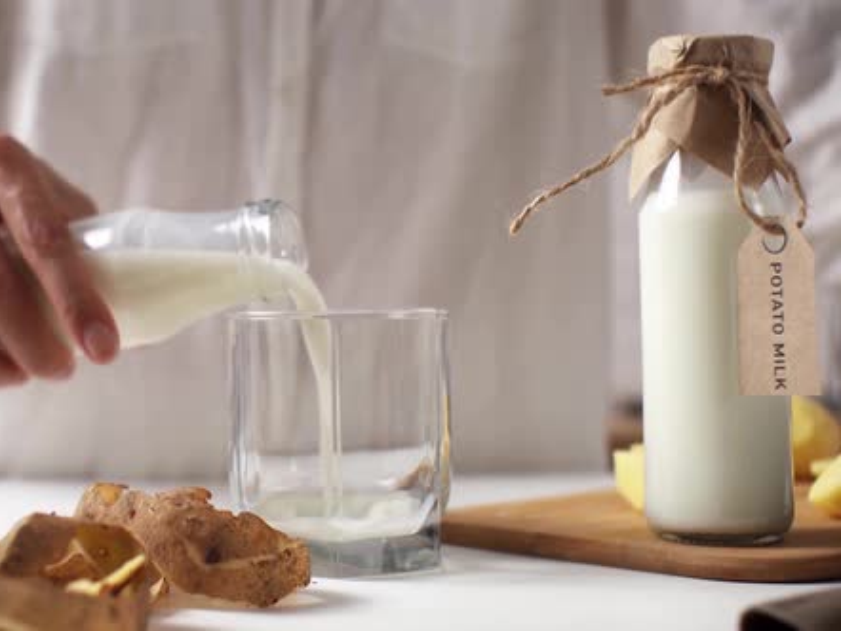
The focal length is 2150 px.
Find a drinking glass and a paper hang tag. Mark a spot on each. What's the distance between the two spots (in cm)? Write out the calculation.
Drinking glass: at (343, 432), depth ~ 79.3 cm
Paper hang tag: at (777, 314), depth ~ 81.3 cm
Difference across the image ~ 17.1 cm
Depth difference = 81.3 - 79.3 = 2.0 cm
Straight-line distance = sqrt(difference across the image**2 + depth difference**2) = sqrt(17.1**2 + 2.0**2) = 17.2 cm
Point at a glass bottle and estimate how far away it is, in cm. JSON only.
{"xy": [183, 265], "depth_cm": 91.6}
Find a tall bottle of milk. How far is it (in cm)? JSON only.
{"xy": [716, 287], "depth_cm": 81.6}
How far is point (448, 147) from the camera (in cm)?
129.6
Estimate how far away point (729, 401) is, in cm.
81.6
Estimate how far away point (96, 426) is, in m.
1.303
